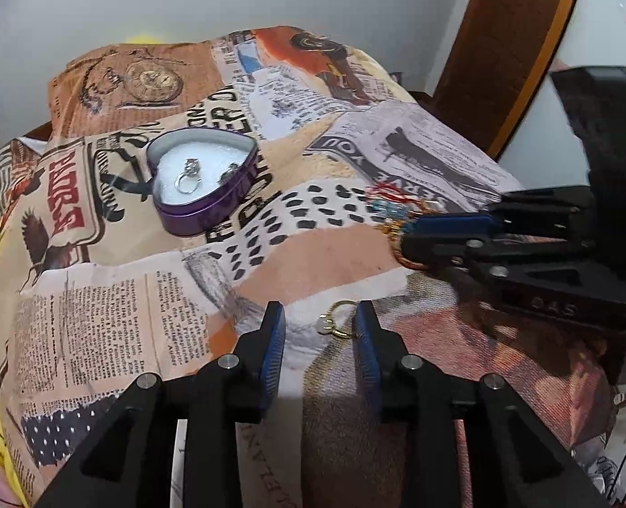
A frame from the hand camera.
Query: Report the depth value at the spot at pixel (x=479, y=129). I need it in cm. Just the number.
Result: 157.4
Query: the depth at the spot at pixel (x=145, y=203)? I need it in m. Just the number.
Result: 0.209
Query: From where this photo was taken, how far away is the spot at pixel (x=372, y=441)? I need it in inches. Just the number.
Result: 3.5
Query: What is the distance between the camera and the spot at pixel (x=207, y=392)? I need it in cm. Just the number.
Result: 6.8
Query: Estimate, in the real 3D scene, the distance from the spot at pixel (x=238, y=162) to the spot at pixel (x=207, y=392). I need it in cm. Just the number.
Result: 18.6
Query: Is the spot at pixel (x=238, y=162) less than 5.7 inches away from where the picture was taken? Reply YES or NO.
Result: NO
